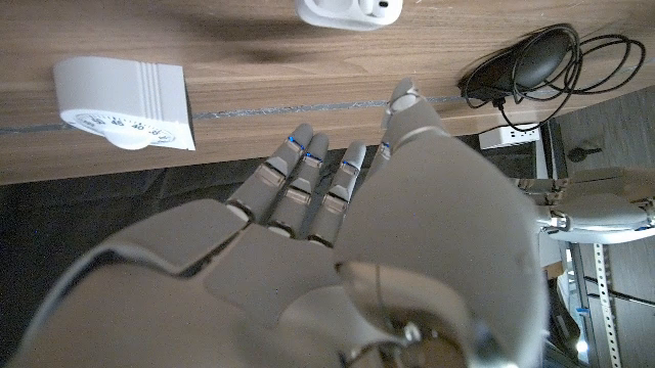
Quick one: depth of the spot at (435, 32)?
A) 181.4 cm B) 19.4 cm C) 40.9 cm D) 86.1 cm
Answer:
B) 19.4 cm
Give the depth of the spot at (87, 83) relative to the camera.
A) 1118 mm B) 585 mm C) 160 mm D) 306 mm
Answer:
C) 160 mm
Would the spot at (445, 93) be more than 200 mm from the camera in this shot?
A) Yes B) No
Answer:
A) Yes
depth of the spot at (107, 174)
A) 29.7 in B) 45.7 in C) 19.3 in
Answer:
C) 19.3 in
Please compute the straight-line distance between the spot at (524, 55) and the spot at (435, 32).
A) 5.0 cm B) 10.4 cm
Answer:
B) 10.4 cm
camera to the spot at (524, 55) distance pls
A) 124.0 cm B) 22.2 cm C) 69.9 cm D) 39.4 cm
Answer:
B) 22.2 cm
